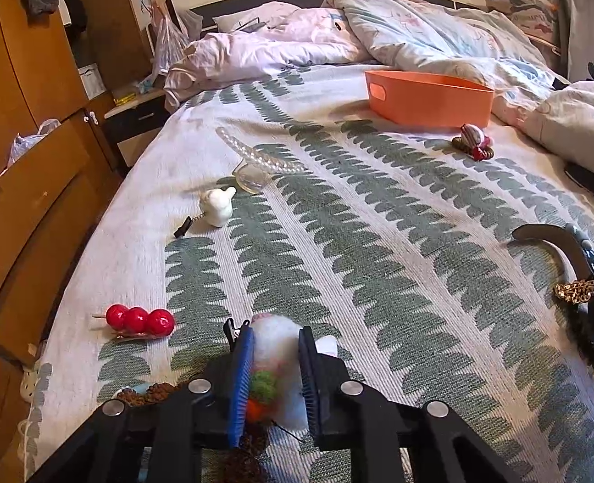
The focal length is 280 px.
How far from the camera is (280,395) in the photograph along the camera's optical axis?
0.339ft

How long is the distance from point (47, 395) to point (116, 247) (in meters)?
0.168

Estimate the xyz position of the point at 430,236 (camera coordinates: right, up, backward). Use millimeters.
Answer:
(104, 5, -204)

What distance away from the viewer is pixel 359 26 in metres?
0.832

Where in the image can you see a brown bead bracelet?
[238, 468]

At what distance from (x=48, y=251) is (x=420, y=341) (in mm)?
1048

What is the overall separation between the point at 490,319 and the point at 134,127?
5.429 ft

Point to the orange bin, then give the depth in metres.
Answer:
(428, 98), 0.314 metres

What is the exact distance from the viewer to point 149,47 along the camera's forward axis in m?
1.219

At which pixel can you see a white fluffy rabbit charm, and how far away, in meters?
(276, 336), 0.115 meters

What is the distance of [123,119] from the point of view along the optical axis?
1.230 metres

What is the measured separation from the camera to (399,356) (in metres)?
0.147

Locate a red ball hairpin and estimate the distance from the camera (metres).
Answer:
(139, 322), 0.159 metres

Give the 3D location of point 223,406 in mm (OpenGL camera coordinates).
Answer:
(-19, -44, -66)

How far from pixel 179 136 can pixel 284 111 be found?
0.206 metres

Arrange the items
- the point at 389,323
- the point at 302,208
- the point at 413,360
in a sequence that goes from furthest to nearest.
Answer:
the point at 302,208 > the point at 389,323 > the point at 413,360

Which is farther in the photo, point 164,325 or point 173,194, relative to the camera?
point 173,194

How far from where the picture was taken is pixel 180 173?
340 millimetres

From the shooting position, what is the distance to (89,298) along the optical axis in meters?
0.208

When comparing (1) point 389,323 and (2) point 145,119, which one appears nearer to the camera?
(1) point 389,323

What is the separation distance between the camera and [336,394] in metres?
0.072
